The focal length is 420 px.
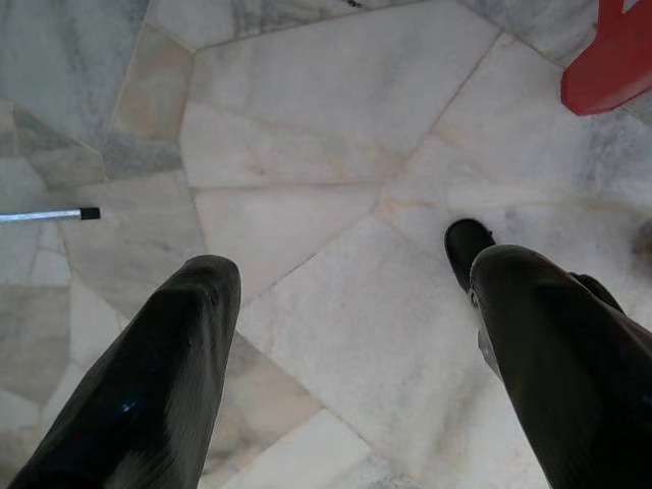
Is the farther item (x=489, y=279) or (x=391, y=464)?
(x=391, y=464)

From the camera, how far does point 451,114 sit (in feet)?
1.981

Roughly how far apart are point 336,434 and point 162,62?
0.697 meters

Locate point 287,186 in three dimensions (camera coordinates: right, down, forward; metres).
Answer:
(-0.071, -0.095, 0.669)

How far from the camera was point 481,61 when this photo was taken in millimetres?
588

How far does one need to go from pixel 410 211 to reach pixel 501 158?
0.151 meters

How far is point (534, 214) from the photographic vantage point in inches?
23.50

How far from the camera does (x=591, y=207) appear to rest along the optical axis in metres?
0.581

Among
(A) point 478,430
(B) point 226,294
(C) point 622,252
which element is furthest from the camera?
(A) point 478,430

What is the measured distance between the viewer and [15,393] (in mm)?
900

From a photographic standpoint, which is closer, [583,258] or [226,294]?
[226,294]

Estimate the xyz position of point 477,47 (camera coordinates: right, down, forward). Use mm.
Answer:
(208, -284, 587)

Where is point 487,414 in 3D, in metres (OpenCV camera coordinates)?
(0.242, 0.262, 0.639)

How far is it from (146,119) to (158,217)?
0.171 metres

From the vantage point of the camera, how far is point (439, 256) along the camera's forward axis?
63.0 cm

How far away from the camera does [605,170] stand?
572mm

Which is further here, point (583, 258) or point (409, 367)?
point (409, 367)

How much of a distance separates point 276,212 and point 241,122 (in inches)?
6.17

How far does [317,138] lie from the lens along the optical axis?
2.127ft

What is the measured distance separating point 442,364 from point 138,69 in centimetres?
70.7

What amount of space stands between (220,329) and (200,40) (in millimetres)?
709

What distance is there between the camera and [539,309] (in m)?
0.073

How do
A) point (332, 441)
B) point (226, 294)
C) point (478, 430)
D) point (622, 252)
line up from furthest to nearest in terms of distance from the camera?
1. point (332, 441)
2. point (478, 430)
3. point (622, 252)
4. point (226, 294)
